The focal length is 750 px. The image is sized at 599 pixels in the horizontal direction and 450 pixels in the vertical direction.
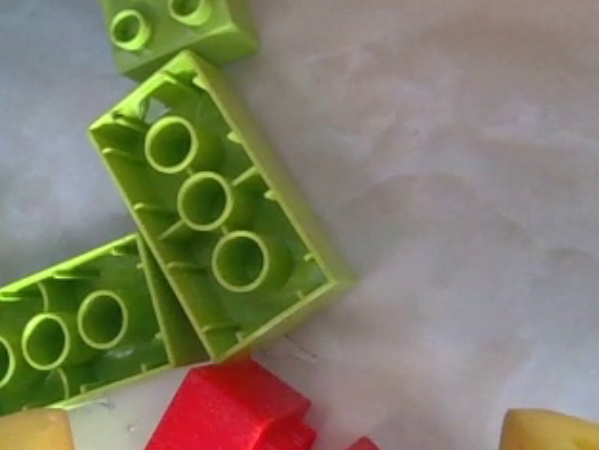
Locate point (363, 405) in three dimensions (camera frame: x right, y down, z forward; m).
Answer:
(0.014, 0.040, 0.173)

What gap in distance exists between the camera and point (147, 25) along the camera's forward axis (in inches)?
6.79

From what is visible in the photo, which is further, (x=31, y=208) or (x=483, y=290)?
(x=31, y=208)

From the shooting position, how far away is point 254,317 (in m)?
0.165

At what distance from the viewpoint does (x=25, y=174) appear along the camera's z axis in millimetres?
206

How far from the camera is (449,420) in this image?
0.167m

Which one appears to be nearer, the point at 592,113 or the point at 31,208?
the point at 592,113

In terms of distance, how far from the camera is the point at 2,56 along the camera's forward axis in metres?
0.213

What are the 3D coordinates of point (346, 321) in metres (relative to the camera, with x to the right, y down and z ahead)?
(0.011, 0.022, 0.175)

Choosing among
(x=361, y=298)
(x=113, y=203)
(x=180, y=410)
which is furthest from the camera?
(x=113, y=203)

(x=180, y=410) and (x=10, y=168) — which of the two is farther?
(x=10, y=168)

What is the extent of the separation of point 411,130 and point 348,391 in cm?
6.2

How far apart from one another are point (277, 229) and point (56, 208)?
0.072m

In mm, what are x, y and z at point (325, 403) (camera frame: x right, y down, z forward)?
(6, 40, 175)

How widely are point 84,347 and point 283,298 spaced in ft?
0.163

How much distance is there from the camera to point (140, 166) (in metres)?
0.175

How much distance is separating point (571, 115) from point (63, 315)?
0.123 metres

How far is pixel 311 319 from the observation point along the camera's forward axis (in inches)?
7.00

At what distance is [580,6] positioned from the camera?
0.541ft

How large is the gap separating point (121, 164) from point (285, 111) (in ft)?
0.138

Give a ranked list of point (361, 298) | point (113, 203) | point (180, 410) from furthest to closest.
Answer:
point (113, 203)
point (361, 298)
point (180, 410)

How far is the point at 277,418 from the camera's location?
154 millimetres

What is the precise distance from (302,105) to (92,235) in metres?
0.066
